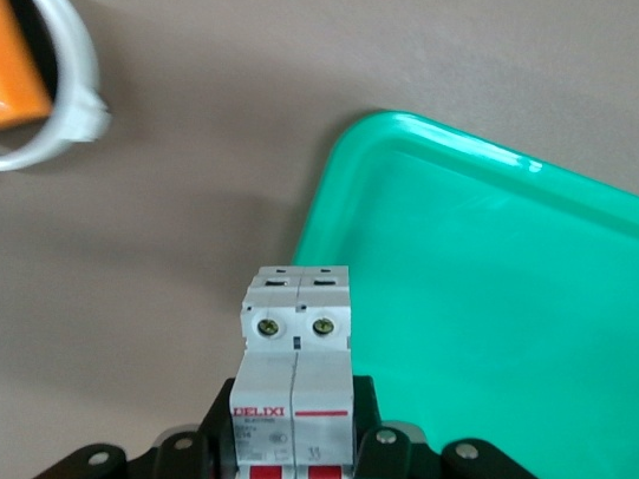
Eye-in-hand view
Question: Tell me how far into the scene the spot at pixel <358, 202> sits, measured from the camera.
A. 19.9 inches B. 11.1 inches
Answer: B.

Question: From the viewpoint of this shot, is the spot at pixel <274, 89> under 5 inches away?
A. Yes B. No
Answer: B.

Question: Could you check which is nearer to the camera, the spot at pixel <13, 116> or the spot at pixel <242, 234>?
A. the spot at pixel <13, 116> B. the spot at pixel <242, 234>
Answer: A.

